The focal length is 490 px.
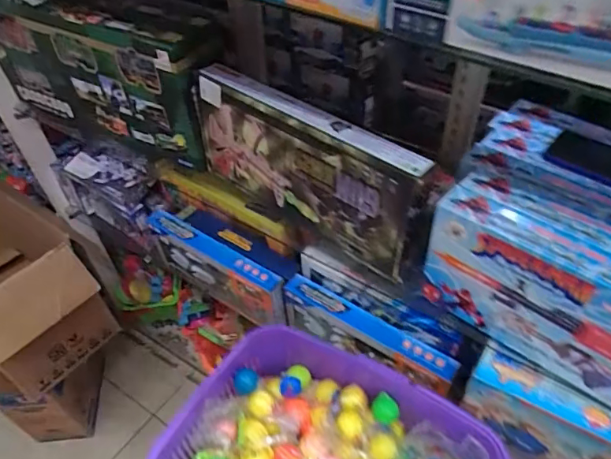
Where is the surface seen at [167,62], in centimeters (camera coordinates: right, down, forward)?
(-22.4, -27.1, 81.3)

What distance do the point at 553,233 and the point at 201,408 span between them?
19.68 inches

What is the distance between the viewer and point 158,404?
1560mm

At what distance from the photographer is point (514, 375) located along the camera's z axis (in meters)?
0.665

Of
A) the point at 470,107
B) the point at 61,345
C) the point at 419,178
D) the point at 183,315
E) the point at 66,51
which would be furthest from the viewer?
the point at 183,315

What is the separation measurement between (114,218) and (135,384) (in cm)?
61.2

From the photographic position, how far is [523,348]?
25.72 inches

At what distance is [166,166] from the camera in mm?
1066

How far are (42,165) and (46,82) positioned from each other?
30.8cm

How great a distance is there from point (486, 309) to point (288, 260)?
0.430 metres

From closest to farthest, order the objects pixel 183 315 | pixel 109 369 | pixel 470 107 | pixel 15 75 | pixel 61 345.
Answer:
pixel 470 107 < pixel 15 75 < pixel 61 345 < pixel 183 315 < pixel 109 369

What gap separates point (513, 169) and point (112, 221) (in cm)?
103.8

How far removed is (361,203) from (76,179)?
865 mm

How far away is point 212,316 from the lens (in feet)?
4.585

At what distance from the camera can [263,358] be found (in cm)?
71.6

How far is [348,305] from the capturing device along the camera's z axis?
914 mm

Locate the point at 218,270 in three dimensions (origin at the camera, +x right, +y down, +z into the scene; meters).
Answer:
(-0.179, 0.085, 1.014)

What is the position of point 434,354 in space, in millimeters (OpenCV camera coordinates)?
(226, 218, 830)

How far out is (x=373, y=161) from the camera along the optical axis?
653 millimetres

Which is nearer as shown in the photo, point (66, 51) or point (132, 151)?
point (66, 51)

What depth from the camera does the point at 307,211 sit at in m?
0.811

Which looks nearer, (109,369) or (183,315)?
(183,315)

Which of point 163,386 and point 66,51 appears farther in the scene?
point 163,386
